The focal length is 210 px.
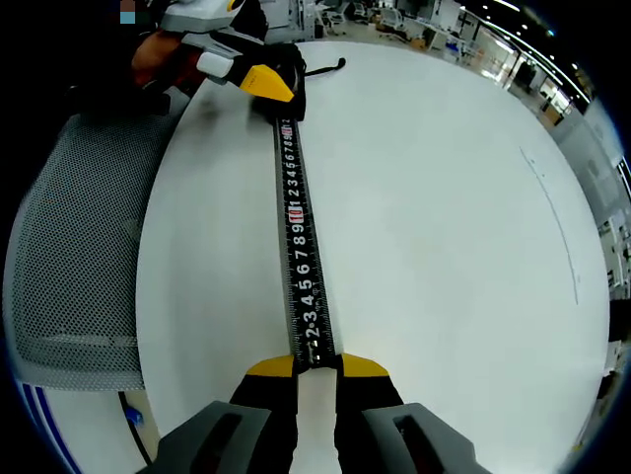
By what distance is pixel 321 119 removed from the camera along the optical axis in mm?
199

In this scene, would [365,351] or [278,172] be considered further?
[278,172]

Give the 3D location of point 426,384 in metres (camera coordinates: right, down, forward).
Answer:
(0.083, 0.103, 0.120)

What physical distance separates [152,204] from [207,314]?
0.142 m

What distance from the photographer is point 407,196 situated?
167 millimetres

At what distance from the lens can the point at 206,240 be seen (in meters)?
0.158

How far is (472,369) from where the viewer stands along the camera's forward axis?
0.394 ft

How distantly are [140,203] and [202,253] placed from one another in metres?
0.141

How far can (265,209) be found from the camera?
165 millimetres

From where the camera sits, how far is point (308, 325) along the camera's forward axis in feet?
0.377

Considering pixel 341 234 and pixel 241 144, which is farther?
pixel 241 144

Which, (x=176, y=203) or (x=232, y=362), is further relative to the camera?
(x=176, y=203)

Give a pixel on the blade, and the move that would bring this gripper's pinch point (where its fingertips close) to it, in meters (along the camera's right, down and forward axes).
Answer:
(297, 227), offset (-0.018, -0.077, 0.015)

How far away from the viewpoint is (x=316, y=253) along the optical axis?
13.5 centimetres

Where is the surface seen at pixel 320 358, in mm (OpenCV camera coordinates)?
(2, 61, 107)

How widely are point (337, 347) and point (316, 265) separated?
0.059m

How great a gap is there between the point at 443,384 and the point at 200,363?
0.630 feet

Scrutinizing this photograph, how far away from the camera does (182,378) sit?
121 millimetres
